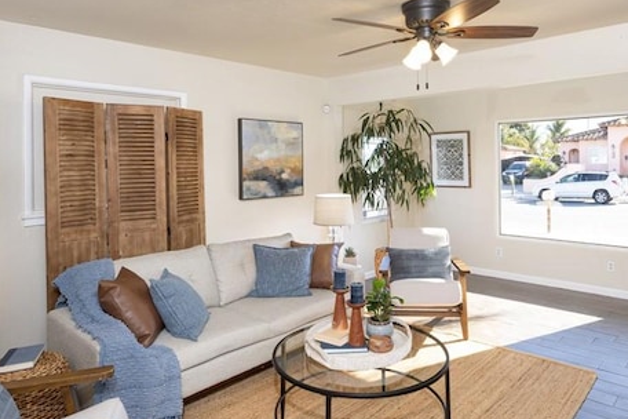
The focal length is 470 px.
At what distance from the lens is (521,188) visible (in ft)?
20.3

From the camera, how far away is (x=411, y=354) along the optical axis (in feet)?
9.46

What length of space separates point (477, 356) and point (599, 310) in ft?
6.41

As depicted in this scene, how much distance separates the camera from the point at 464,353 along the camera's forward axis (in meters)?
3.73

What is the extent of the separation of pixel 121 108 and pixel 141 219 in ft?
2.97

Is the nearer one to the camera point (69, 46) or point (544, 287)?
point (69, 46)

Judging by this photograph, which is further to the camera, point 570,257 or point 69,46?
point 570,257

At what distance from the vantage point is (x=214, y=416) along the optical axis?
2.97 meters

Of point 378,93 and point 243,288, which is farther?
point 378,93

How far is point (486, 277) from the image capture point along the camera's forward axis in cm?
626

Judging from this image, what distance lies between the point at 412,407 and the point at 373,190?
337 cm

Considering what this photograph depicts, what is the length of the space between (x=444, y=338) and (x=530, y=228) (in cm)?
278

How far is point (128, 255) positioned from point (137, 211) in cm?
37

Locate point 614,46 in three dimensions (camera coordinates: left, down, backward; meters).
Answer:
(-2.49, -1.35, -3.74)

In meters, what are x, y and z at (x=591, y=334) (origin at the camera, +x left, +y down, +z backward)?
(-2.51, 1.13, -4.02)

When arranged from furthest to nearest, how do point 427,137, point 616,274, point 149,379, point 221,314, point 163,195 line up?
point 427,137 > point 616,274 > point 163,195 > point 221,314 > point 149,379

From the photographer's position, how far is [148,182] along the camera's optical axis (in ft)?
13.3

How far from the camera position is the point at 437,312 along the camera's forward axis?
13.2ft

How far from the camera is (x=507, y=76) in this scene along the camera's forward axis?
438 cm

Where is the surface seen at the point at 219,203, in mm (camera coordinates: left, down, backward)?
(956, -58, -4933)

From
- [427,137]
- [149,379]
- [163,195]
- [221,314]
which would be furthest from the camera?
[427,137]

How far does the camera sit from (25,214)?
3.74 m

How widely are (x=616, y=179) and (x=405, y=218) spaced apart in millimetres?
2874
